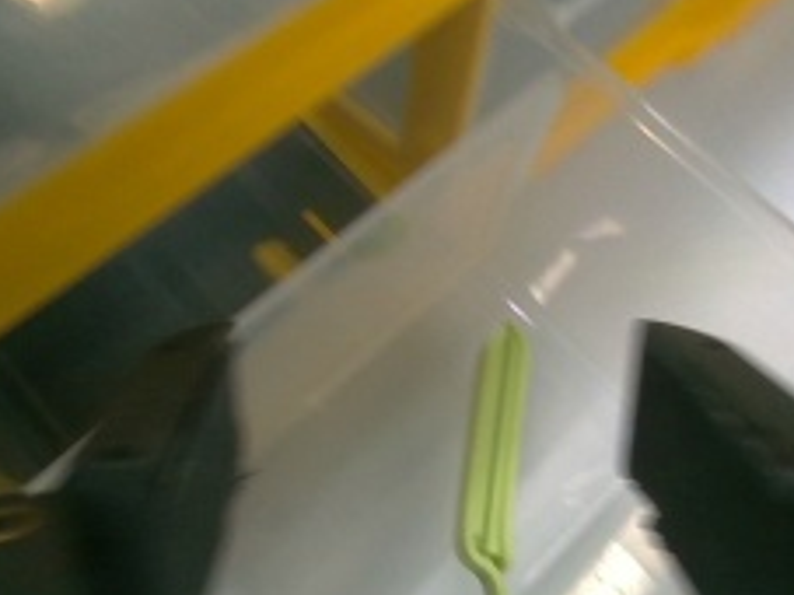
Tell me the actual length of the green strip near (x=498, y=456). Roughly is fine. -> It's 62 mm long.
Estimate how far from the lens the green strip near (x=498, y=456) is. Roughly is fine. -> Its depth is about 174 mm.
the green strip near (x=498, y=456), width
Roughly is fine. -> Just about 14 mm.
